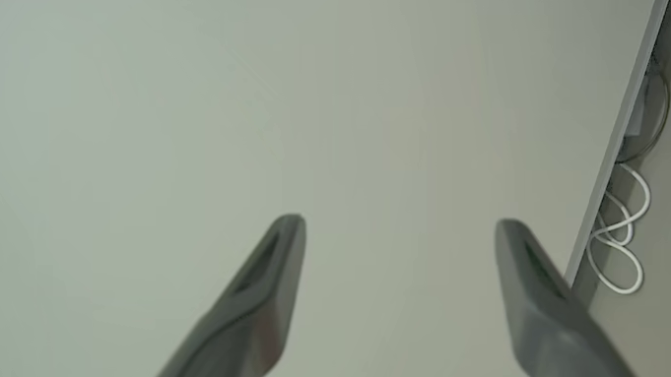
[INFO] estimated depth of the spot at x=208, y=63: 649 millimeters
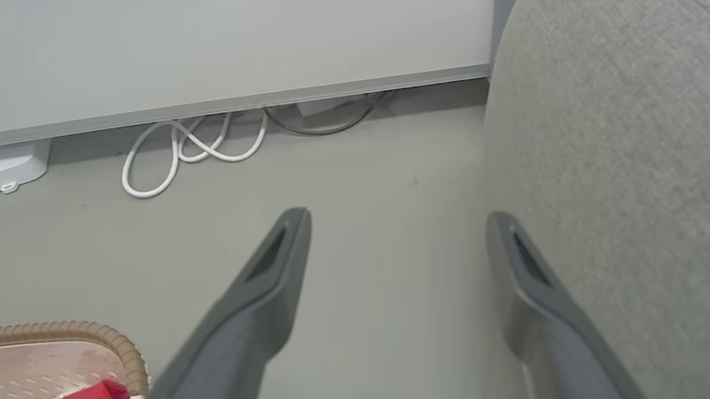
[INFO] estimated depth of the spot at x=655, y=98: 133 millimeters
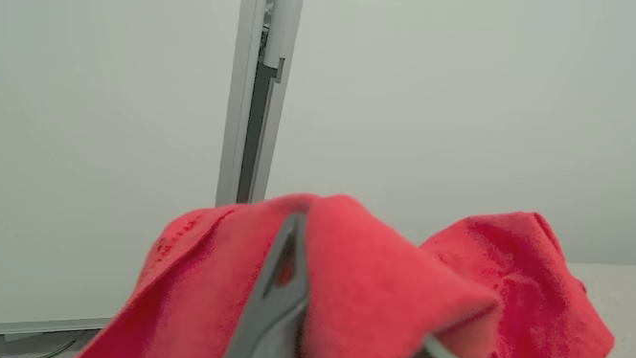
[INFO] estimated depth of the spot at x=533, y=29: 716 millimeters
